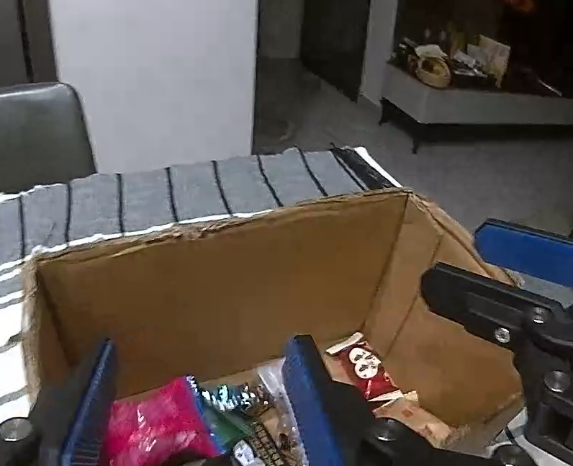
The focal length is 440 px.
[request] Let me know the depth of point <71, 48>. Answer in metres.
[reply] 1.044
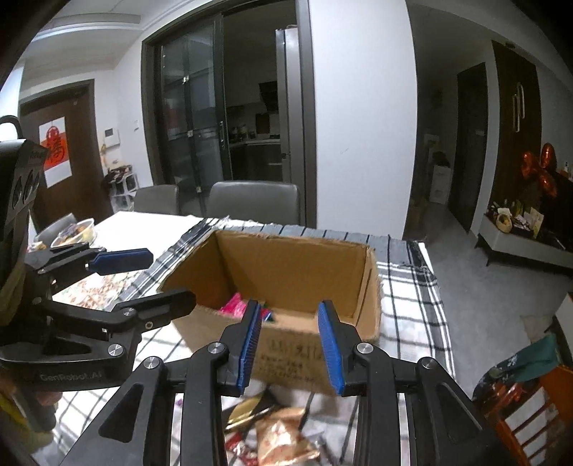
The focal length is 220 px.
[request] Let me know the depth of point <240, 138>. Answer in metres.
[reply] 3.477
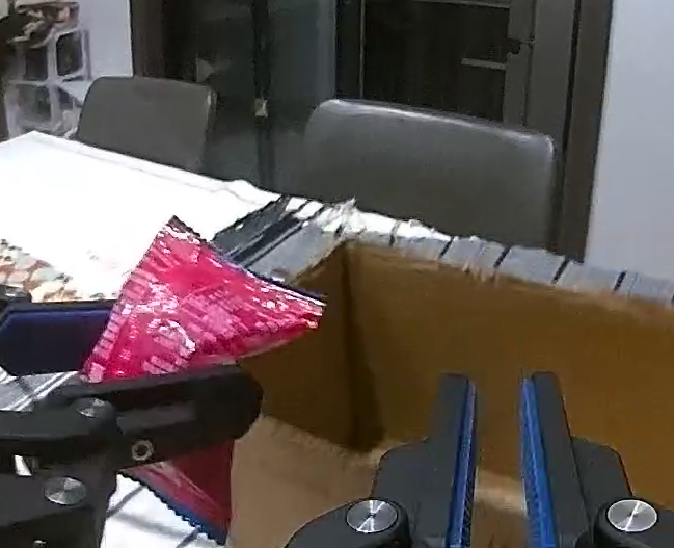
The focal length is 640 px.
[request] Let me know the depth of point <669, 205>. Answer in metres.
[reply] 1.261
